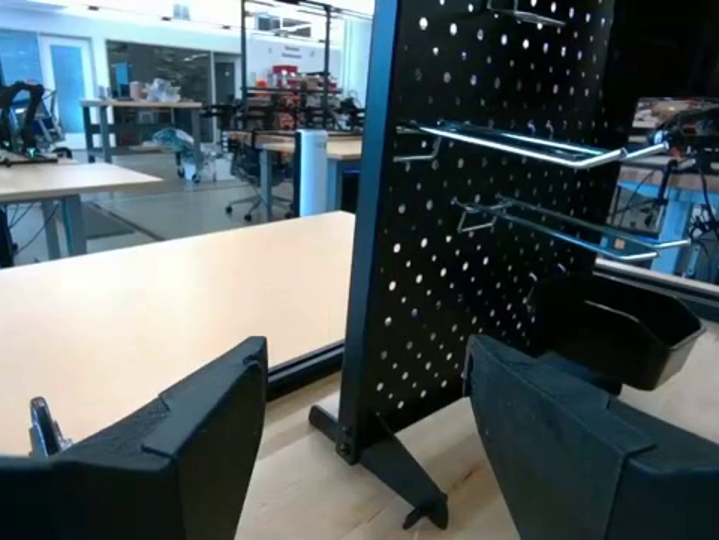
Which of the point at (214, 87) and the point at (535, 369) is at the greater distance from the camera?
the point at (214, 87)

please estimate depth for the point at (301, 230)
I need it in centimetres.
98 centimeters

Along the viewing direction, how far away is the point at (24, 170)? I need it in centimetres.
184 centimeters

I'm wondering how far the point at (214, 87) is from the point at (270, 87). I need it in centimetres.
69 centimeters

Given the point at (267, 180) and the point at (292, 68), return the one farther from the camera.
the point at (292, 68)

